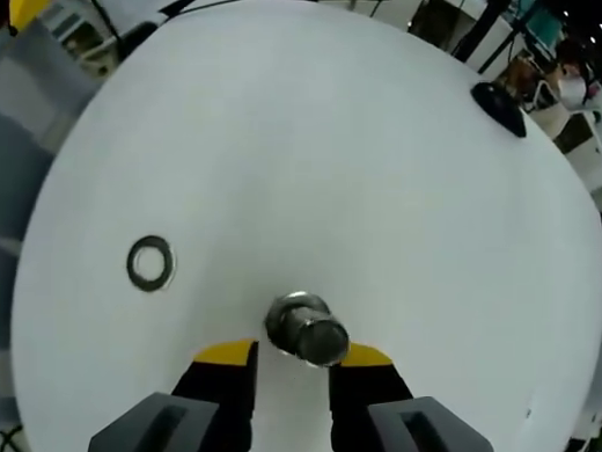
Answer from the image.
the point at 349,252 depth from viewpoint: 0.15 m.
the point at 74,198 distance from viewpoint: 0.13 m.
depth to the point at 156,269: 0.13 m.
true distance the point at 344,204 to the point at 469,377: 0.17 m.
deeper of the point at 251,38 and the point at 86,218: The point at 251,38.
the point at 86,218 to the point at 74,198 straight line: 0.03 m.
